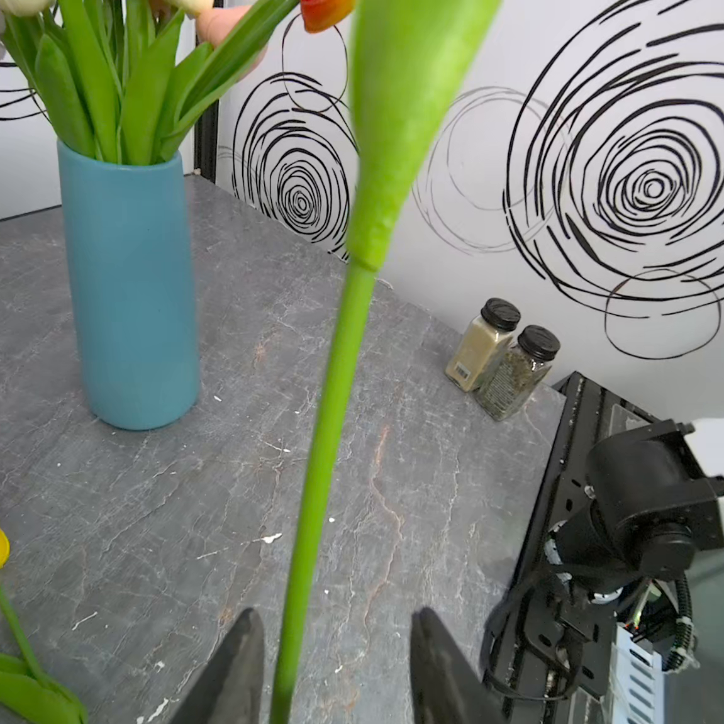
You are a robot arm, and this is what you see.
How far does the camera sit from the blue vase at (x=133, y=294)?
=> approx. 29.7 cm
